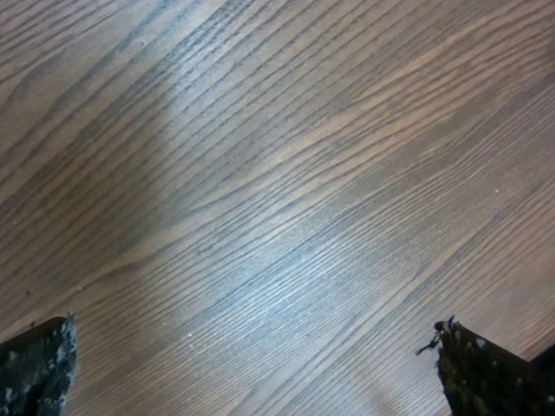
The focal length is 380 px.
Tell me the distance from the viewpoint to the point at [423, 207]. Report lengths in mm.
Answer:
I'd say 319 mm.
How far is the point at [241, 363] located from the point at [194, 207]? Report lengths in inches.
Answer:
That's roughly 5.6 in.
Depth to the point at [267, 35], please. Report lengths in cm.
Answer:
Looks like 24.0 cm.
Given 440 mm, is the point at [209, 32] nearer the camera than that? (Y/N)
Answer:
Y
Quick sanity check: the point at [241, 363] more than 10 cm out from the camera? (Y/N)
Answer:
Y
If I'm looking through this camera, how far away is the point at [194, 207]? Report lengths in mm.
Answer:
Approximately 258 mm.
